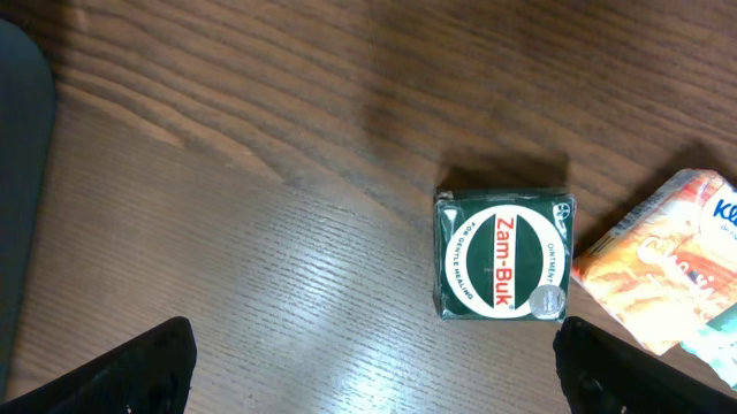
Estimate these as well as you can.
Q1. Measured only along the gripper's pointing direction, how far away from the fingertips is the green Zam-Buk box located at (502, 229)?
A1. Looks like 80mm.

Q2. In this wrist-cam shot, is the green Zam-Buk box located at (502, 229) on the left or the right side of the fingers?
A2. I'm going with right.

